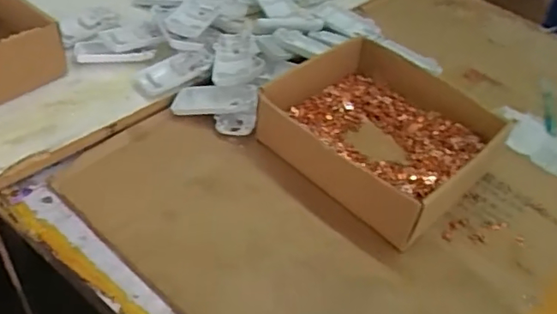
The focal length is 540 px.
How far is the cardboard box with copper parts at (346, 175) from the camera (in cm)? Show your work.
Edges: (286, 71), (455, 202)
True size ≈ 23.4 cm
Size in pixels = √((455 - 286)² + (202 - 71)²) = 214 px
Depth = focal length × true size / size in pixels = 540 × 23.4 / 214 = 59.0 cm
